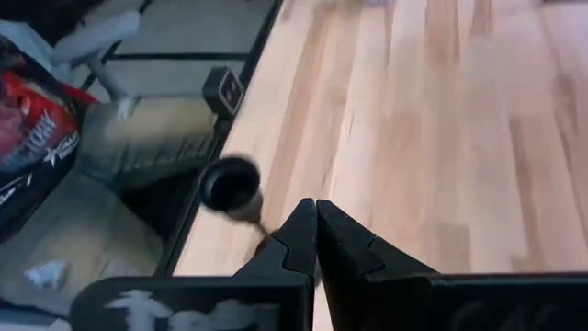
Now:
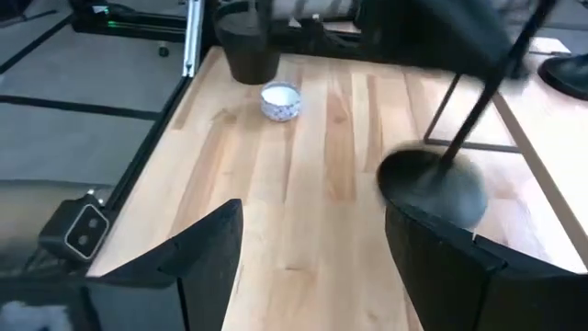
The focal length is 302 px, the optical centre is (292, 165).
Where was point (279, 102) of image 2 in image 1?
out of view
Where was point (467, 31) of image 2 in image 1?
out of view
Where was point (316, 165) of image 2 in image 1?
[417, 34]
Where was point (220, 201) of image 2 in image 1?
[329, 71]
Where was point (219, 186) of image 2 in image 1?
[326, 59]
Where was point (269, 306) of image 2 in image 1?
[379, 141]
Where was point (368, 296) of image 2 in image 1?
[473, 132]
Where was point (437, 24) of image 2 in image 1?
out of view
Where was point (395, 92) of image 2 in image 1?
out of view
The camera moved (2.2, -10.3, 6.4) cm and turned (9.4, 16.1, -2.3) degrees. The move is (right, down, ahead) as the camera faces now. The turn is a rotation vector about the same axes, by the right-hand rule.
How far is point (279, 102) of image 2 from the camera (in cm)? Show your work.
In image 1: out of view, so can't triangulate
Estimated depth ≈ 43.5 cm
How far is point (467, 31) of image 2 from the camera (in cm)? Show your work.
In image 1: out of view, so can't triangulate
Estimated depth ≈ 13.6 cm
